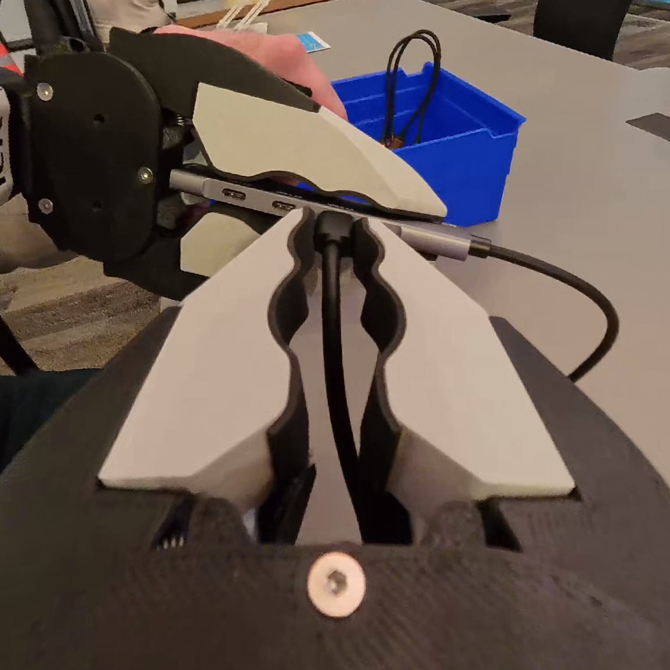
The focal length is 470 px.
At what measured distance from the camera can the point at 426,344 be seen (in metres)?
0.09

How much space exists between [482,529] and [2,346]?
2.576 feet

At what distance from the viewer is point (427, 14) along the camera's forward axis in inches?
44.66

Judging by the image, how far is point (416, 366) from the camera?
0.08 meters

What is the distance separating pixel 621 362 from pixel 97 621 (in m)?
0.34

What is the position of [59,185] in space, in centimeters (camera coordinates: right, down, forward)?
(-9.9, -5.5, 16.2)

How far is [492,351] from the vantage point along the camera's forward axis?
0.09 m

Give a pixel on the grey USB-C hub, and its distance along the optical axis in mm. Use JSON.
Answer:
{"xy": [254, 191], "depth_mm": 154}

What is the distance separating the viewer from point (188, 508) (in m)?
0.07

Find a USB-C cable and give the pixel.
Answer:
(335, 340)

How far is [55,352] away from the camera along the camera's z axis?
4.702ft

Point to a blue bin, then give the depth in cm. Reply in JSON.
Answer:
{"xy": [446, 141], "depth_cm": 35.9}

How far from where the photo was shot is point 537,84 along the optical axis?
67.9 centimetres

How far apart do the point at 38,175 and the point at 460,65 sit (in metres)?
0.84

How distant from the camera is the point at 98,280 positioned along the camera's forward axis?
1.66 meters

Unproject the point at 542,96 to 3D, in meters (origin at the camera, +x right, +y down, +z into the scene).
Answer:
(0.308, -0.356, 0.642)
